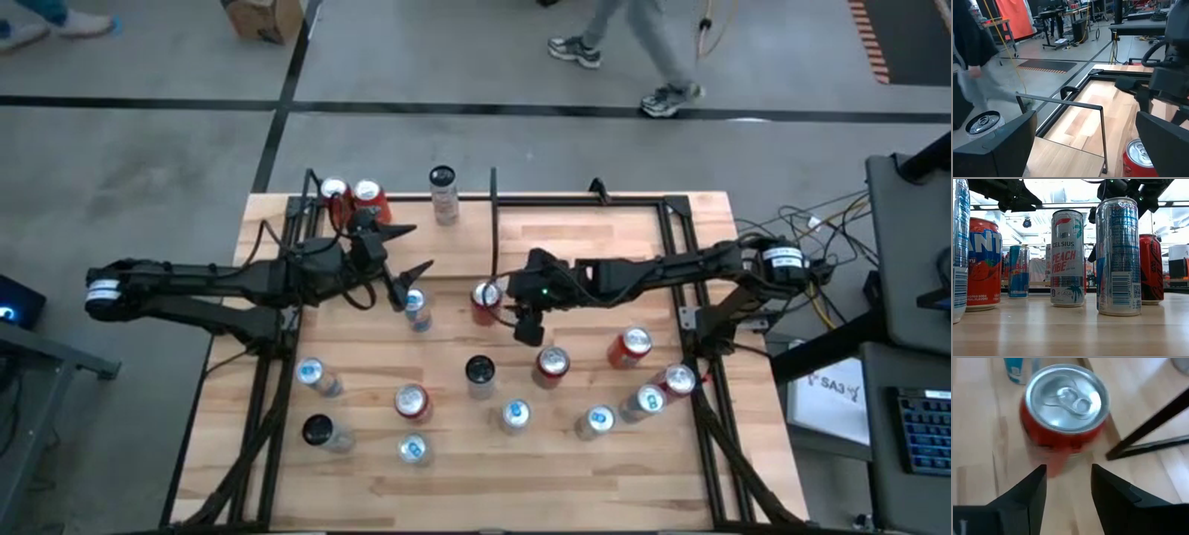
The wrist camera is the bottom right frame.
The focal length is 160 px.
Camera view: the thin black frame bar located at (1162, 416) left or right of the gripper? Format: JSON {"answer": "right"}
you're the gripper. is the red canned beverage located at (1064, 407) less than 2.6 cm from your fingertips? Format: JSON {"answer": false}
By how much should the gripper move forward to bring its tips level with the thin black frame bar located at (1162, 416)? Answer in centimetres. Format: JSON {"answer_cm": 2.3}
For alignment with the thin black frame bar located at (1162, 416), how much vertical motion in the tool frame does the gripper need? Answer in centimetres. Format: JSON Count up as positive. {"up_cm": 3.4}
